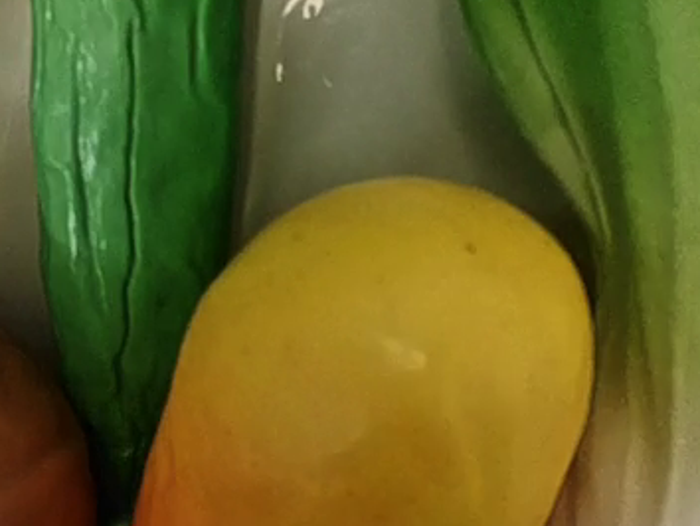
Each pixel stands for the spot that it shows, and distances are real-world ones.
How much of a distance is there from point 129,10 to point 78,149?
1.9cm

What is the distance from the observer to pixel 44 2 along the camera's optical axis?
7.4 centimetres

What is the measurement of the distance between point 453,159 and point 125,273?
0.167 ft

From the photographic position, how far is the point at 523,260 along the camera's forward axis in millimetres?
68

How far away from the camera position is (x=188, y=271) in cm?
9.0

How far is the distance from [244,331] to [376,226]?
0.017m

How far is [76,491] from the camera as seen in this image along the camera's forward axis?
0.083m

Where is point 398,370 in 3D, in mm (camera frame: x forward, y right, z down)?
(63, 5, 10)

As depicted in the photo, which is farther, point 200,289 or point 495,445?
point 200,289

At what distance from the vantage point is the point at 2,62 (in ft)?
0.319

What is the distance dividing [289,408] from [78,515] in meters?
0.042

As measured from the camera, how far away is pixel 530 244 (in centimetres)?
7.0

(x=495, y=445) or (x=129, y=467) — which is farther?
(x=129, y=467)

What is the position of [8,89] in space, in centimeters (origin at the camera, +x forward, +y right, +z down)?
(9.9, -5.5, -2.9)

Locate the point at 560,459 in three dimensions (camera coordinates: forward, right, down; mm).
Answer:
(71, 24, 21)

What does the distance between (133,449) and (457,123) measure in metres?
0.068

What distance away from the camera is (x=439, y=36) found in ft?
0.322

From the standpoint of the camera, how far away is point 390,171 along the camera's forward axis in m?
0.103

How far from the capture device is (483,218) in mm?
69

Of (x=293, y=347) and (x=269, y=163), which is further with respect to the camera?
(x=269, y=163)
